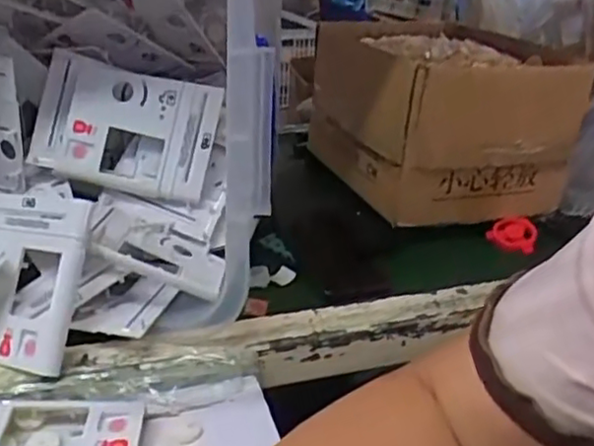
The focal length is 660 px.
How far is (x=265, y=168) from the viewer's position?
1.736ft

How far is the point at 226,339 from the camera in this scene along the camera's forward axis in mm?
579

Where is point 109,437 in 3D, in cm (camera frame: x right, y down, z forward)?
(-13.3, 15.2, 46.7)

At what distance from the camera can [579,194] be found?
859mm

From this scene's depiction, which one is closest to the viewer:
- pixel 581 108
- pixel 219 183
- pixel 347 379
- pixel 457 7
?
pixel 347 379

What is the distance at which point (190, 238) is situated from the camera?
66.6 cm

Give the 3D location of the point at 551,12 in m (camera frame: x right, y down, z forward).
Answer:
(0.530, -0.439, 1.391)

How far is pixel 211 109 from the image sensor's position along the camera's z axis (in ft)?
2.165

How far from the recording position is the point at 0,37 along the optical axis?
672 millimetres

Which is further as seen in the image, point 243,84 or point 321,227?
point 321,227

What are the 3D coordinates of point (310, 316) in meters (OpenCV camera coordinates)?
(0.013, 0.087, 0.620)

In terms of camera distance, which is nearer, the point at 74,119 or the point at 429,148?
the point at 74,119

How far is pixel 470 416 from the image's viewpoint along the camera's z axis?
33.3 centimetres

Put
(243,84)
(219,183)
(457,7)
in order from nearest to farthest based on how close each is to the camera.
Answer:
1. (243,84)
2. (219,183)
3. (457,7)

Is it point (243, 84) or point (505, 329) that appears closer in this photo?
point (505, 329)

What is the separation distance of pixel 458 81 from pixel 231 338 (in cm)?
35.7

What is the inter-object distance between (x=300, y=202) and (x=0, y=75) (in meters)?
0.383

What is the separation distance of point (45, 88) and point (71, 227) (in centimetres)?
21.7

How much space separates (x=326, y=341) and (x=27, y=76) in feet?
1.311

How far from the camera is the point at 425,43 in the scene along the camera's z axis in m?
0.849

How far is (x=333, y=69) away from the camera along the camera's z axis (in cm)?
95.8

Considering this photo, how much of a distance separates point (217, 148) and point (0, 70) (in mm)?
217

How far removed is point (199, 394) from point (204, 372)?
0.067 feet
